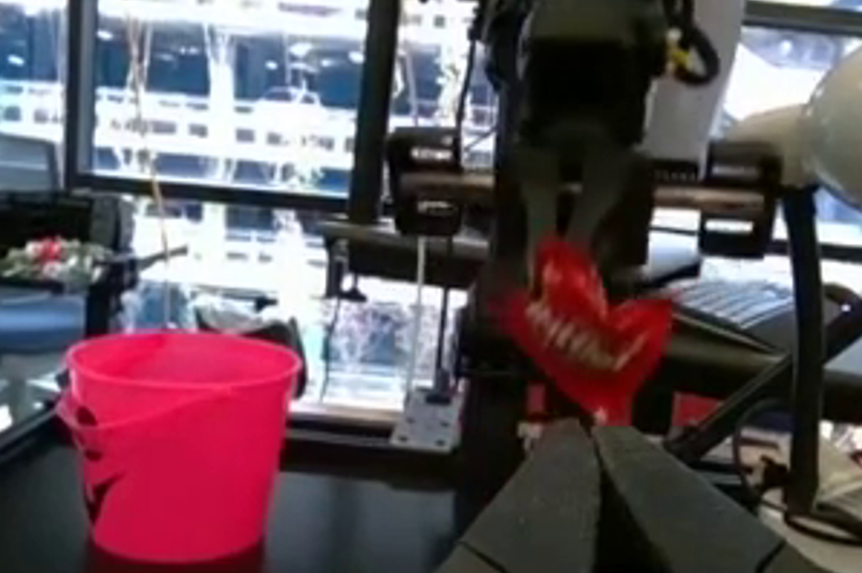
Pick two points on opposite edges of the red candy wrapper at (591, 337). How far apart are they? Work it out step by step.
Physical size ≈ 6.3 cm
Opposite edges: (518, 295), (650, 371)
Size in the image = sqrt((650 - 518)^2 + (371 - 295)^2) = 152 px
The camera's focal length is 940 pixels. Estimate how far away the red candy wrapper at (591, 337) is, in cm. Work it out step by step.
Depth = focal length * physical size / size in the image = 940 * 6.3 / 152 = 39.0 cm
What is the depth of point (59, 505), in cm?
62.7
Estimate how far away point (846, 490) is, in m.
0.673
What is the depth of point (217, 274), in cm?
347.5
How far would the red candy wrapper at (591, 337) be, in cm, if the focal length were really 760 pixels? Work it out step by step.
Depth = focal length * physical size / size in the image = 760 * 6.3 / 152 = 31.5 cm
